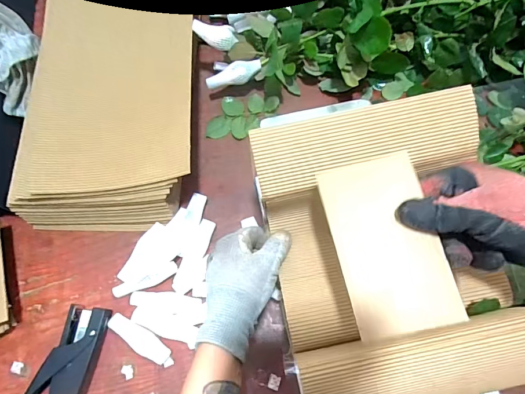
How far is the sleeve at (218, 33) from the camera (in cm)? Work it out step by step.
Opposite edges: (192, 31), (238, 40)
Real span ≈ 6.7 cm
Span in pixels = √((238 − 192)² + (40 − 31)²) = 47 px
Focal length ≈ 370 px
Depth = focal length × real span / span in pixels = 370 × 6.7 / 47 = 52.7 cm
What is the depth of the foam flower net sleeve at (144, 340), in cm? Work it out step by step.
Opposite edges: (109, 320), (173, 363)
Real span ≈ 9.7 cm
Span in pixels = √((173 − 109)² + (363 − 320)²) = 77 px
Depth = focal length × real span / span in pixels = 370 × 9.7 / 77 = 46.6 cm
